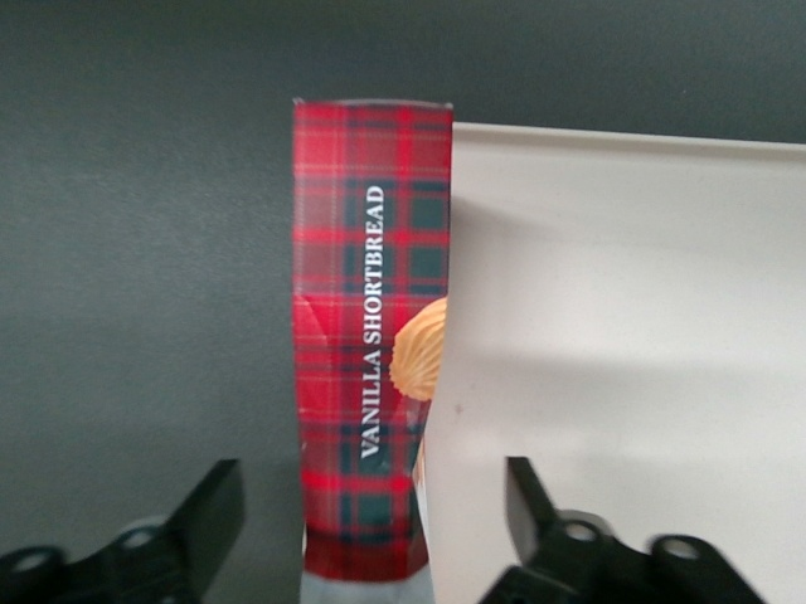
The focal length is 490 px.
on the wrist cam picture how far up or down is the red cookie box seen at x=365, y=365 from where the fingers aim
Up 45 mm.
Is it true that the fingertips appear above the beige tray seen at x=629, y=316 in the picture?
No.
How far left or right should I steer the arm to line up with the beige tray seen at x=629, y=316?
Right 119 mm.
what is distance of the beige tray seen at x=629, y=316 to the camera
Approx. 234 mm.
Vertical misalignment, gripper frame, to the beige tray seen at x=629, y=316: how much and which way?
Up 36 mm.
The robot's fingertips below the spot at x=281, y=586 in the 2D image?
No.
